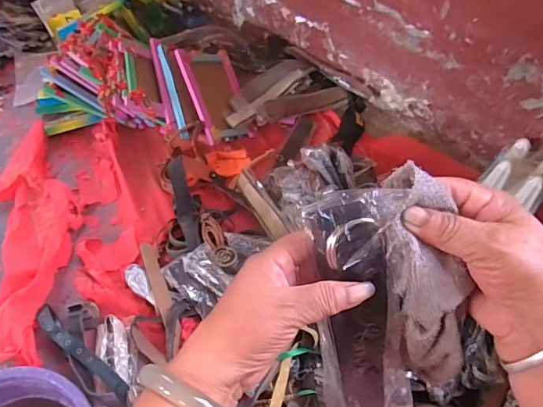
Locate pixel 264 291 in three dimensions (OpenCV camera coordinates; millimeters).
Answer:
(-5, 54, 279)

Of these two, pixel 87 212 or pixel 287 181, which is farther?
pixel 87 212

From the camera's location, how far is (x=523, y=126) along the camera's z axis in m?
0.98

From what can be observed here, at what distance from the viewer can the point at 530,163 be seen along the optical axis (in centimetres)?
95.0

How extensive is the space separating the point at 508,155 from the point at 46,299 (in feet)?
3.19

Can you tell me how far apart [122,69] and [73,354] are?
24.49 inches

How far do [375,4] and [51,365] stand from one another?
0.99 meters

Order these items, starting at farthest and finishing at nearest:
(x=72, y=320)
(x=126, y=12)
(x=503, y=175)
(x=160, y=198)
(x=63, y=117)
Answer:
(x=126, y=12) → (x=63, y=117) → (x=160, y=198) → (x=503, y=175) → (x=72, y=320)

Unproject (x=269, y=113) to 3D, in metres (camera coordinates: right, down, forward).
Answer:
(-0.007, -0.212, 1.114)

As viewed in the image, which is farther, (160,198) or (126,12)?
(126,12)

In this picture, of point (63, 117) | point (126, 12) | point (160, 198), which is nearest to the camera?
point (160, 198)

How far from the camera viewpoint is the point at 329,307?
0.29m

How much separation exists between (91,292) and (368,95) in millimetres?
805

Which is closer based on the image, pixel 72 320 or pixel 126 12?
pixel 72 320

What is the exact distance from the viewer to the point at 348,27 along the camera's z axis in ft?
3.68

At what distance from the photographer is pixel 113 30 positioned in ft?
3.67

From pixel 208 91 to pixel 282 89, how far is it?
0.20 metres

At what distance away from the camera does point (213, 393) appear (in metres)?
0.27

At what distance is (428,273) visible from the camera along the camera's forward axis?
285 millimetres

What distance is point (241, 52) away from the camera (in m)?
1.22

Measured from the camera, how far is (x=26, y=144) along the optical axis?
109.1 cm

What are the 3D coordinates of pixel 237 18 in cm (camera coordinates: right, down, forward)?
(-10.0, -53.4, 137.0)

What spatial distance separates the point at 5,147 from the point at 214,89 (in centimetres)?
55.4
